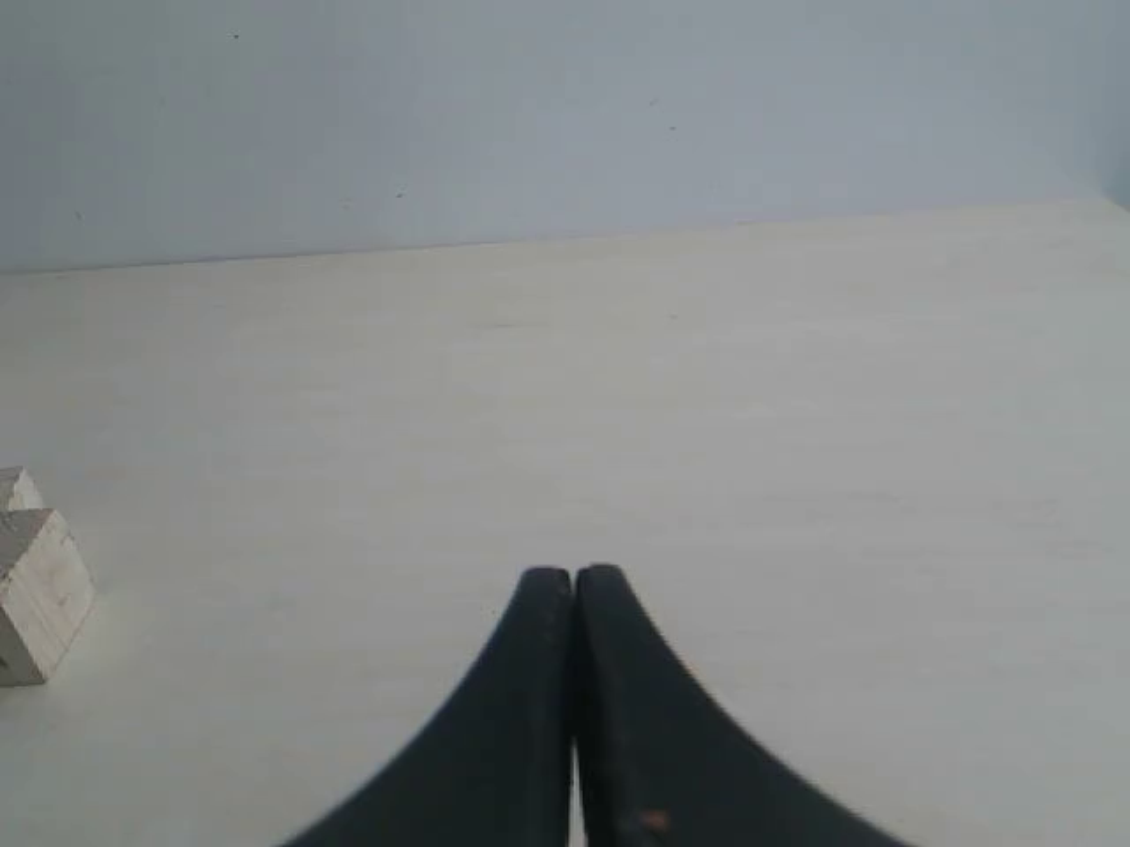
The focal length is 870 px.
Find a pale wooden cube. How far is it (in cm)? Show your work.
Position in the image: (45, 581)
Endpoints: (46, 509), (46, 678)
Size in the image = 678 - 509 = 169 px
Physical size ≈ 6.6 cm
Depth = focal length · physical size / size in the image = 870 · 6.6 / 169 = 34.0 cm
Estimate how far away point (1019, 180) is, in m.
0.673
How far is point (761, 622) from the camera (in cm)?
34.9
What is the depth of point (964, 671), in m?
0.325
